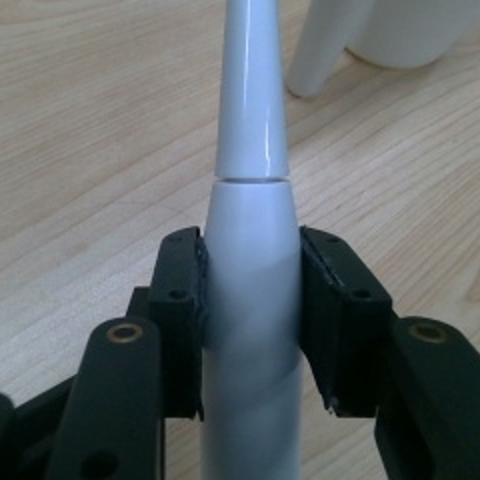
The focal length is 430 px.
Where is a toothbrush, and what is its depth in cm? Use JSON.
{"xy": [253, 355], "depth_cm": 9.3}
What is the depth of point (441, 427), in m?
0.05
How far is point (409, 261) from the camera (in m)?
0.19
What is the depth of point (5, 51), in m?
0.20
